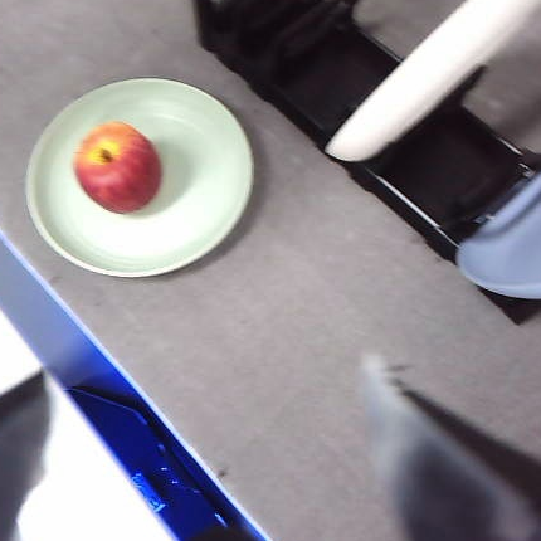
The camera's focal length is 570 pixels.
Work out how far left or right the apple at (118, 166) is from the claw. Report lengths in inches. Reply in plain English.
I need to move sideways to line up with the apple at (118, 166), and the move is 3.0in left.
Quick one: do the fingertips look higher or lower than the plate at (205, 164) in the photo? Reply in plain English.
The fingertips are lower in the photo.
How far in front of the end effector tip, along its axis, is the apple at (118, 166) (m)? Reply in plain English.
Ignoring sideways offset, the apple at (118, 166) is ahead of the fingertips along the tool axis by 0.345m.
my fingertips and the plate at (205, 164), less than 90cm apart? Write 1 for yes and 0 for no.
1
